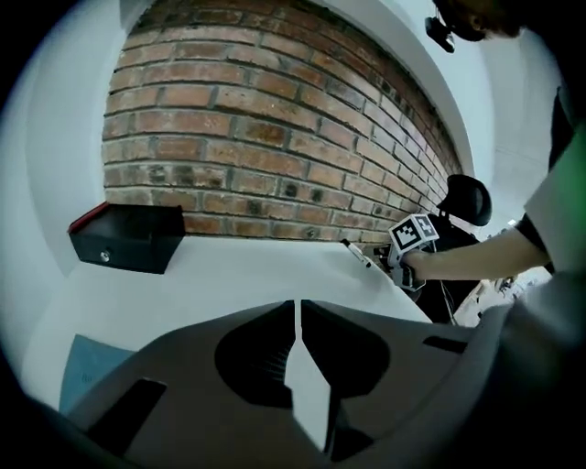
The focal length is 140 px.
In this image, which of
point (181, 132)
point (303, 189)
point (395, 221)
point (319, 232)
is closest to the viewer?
point (181, 132)

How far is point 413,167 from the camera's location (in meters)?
0.454

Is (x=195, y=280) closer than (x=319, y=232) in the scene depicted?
Yes

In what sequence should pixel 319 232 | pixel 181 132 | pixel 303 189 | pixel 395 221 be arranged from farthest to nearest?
pixel 395 221, pixel 319 232, pixel 303 189, pixel 181 132

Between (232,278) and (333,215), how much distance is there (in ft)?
1.121

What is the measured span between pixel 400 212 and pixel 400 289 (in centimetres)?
39.3

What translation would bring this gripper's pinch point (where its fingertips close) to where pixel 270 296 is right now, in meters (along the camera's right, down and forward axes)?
(-0.051, 0.060, 0.122)

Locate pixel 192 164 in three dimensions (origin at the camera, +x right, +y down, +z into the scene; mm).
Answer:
(-221, -148, 243)

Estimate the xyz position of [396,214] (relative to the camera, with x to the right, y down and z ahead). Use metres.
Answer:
(0.472, -0.082, 0.551)

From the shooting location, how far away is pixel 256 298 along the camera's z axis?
22.1 cm

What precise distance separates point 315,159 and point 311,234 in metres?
0.225

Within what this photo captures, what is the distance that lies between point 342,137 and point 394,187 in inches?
12.32

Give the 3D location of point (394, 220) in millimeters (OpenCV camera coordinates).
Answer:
(464, -57, 563)

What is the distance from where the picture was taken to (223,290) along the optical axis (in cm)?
21.4

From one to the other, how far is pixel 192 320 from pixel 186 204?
255 mm

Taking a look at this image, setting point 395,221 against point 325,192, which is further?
point 395,221

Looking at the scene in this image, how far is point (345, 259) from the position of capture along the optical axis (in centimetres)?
40.2

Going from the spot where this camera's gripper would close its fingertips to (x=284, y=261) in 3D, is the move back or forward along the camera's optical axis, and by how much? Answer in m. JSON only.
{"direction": "forward", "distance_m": 0.220}

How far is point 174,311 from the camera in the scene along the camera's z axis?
0.149 metres

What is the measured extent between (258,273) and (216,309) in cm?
10.9

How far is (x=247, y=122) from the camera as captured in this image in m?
0.241

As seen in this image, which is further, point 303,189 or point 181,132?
point 303,189

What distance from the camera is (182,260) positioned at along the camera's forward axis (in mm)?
236

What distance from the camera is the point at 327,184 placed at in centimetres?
37.4

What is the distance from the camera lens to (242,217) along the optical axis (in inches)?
13.45

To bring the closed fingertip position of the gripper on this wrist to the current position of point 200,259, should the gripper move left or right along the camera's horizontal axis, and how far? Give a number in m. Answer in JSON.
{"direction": "left", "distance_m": 0.204}

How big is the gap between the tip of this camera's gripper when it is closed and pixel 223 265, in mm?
220
